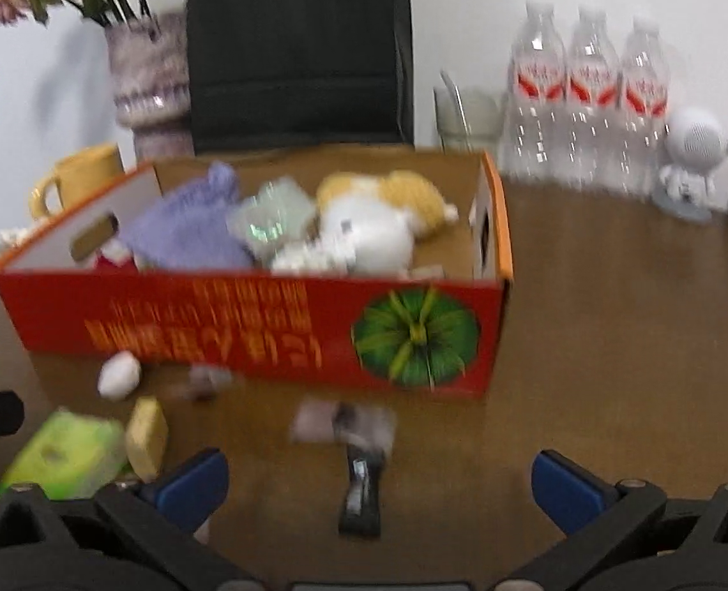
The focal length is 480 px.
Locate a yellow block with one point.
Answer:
[147, 435]

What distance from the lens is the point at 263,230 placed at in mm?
319

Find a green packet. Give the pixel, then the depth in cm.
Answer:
(64, 455), 18.3 cm

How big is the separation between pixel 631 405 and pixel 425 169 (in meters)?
0.261

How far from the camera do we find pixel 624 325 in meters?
0.287

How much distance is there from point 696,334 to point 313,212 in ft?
0.944

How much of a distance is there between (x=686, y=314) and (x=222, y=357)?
0.321 metres

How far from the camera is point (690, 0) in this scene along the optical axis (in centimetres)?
39.1

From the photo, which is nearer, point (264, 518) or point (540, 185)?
point (264, 518)

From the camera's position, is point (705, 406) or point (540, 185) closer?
point (705, 406)

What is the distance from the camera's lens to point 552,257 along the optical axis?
0.371 metres

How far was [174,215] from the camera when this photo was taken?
33.3cm

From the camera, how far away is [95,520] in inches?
2.81

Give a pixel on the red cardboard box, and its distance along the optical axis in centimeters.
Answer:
(228,320), 23.3 centimeters

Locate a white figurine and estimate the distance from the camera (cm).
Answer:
(690, 162), 44.6 cm

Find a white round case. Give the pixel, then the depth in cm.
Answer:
[119, 376], 24.4 cm

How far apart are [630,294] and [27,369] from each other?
1.469 feet

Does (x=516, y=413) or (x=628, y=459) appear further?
(x=516, y=413)

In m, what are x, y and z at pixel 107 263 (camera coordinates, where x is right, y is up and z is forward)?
(-0.178, 0.025, 0.297)

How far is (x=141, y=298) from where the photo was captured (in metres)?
0.235

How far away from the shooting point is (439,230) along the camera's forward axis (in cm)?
40.9

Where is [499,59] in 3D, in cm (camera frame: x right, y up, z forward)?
(16.2, 29.5, 51.7)

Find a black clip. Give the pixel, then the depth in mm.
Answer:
[361, 494], 184 mm
